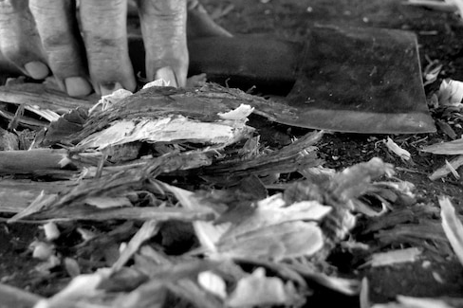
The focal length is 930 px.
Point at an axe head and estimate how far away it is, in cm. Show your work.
Location: (329, 76)
Endpoints: (191, 51), (424, 95)
Span in the image = sqrt((424 - 191)**2 + (95 - 51)**2) = 237 px
True span ~ 16.0 cm
Depth = focal length * true span / span in the image = 930 * 16.0 / 237 = 62.8 cm
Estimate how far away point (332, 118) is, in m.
0.580
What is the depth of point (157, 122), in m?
0.550
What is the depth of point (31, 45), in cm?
62.9
